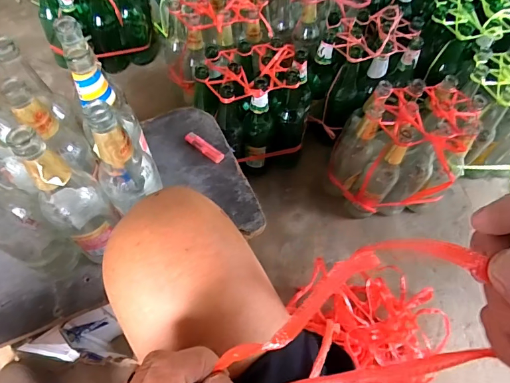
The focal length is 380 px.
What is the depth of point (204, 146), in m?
0.68
